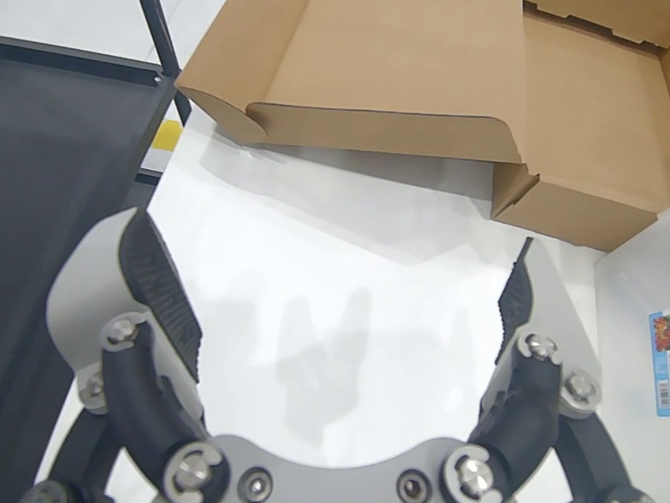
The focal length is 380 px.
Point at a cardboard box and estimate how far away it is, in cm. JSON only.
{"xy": [370, 28], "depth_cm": 34.4}
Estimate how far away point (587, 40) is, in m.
0.416
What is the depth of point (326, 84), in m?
0.324
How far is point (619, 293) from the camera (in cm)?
25.8
